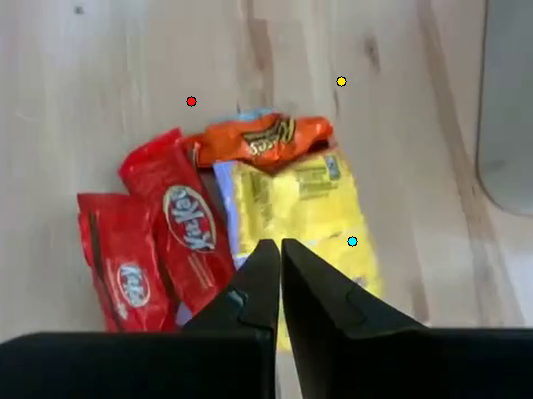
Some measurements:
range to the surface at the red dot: 7.2 in.
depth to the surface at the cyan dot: 7.1 in.
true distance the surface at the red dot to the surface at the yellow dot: 3.3 in.
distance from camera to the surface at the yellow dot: 8.1 in.
